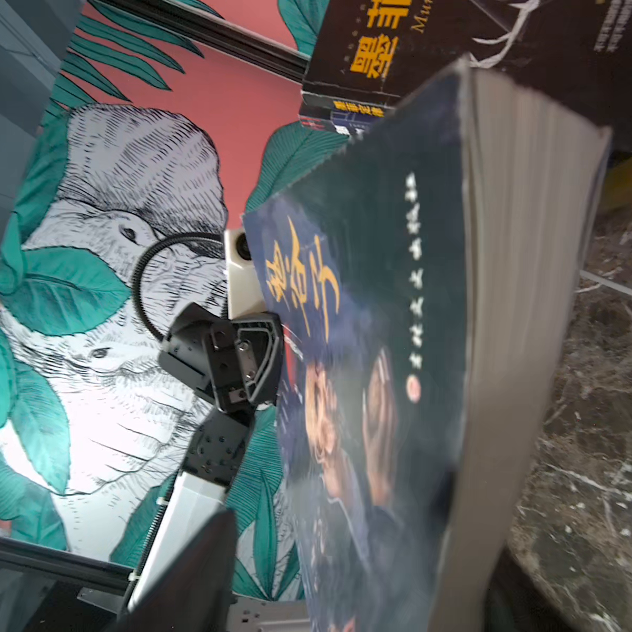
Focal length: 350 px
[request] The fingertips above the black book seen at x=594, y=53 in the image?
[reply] No.
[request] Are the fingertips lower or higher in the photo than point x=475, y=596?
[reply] Higher.
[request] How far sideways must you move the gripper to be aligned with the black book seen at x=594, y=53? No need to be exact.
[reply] 138 millimeters to the right.
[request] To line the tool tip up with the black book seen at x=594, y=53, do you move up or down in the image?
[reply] Up.
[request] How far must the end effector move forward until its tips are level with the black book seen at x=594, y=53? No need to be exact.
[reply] 173 millimeters.
